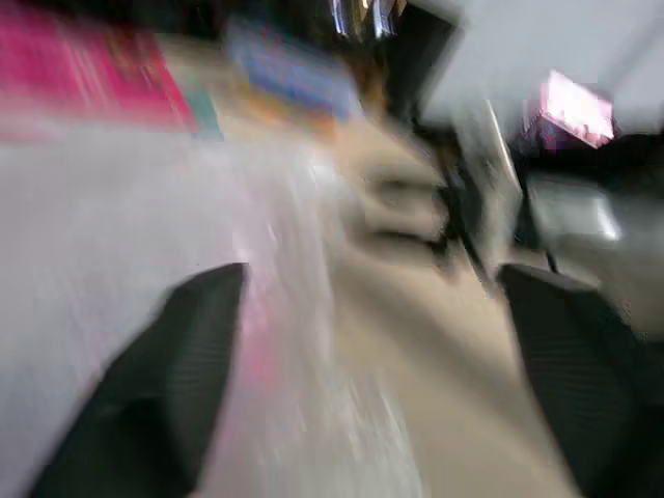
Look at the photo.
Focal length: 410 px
Operator: Guess how far the surface at (53, 85) is from the lens.
Robot: Roughly 0.332 meters
Operator: Check whether the distance from the camera to the surface at (605, 330) is below 0.04 meters. Write 1 for yes and 0 for no.
Robot: 0
Operator: Estimate how far from the lens the surface at (120, 77) is.
Robot: Roughly 0.379 meters
Operator: Estimate depth: the surface at (577, 477).
Robot: Roughly 0.074 meters
Operator: Tell me the distance from the viewpoint to the surface at (191, 288).
Robot: Roughly 0.081 meters
Operator: Tell me how far it is between the surface at (47, 95) and the surface at (53, 85).
Robot: Roughly 0.012 meters
Operator: Could you estimate how far the surface at (47, 95) is from the camera?
Robot: Roughly 0.338 meters
